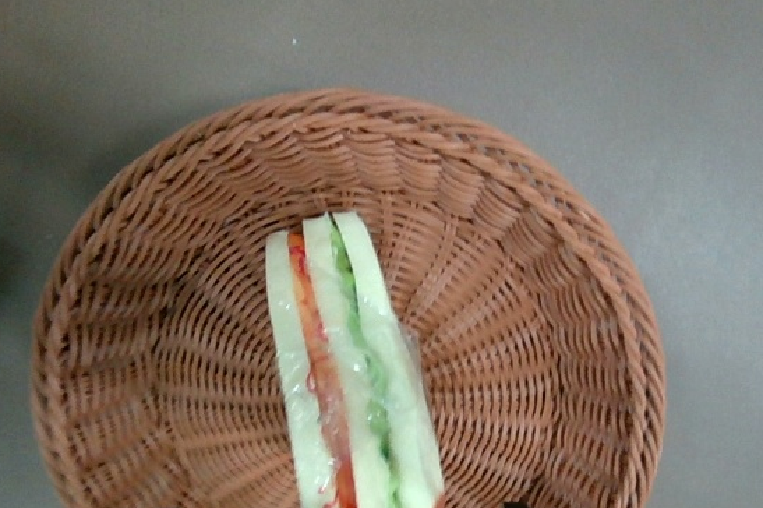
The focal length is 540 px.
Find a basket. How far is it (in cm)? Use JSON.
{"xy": [138, 366], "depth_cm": 28.4}
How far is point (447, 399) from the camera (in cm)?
28.6
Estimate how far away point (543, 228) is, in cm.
23.4
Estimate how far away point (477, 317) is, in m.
0.277
